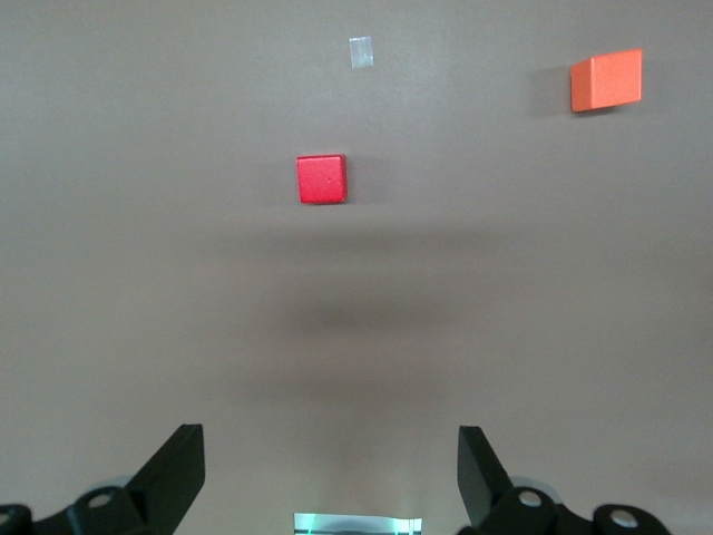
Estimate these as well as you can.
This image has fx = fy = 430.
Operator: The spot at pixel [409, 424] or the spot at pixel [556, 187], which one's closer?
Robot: The spot at pixel [556, 187]
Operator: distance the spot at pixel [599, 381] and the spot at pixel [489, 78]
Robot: ~41.2 cm
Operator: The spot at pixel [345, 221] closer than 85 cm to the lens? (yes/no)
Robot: Yes
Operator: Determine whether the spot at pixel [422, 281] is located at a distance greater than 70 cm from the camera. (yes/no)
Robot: No
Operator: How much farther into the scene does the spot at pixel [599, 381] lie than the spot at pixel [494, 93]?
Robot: ~9.2 cm
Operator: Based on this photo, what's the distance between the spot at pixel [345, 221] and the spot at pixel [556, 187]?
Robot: ~25.2 cm
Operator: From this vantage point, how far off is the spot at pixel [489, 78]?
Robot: ~47.5 cm
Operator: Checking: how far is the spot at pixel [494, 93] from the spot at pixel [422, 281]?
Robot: ~23.1 cm
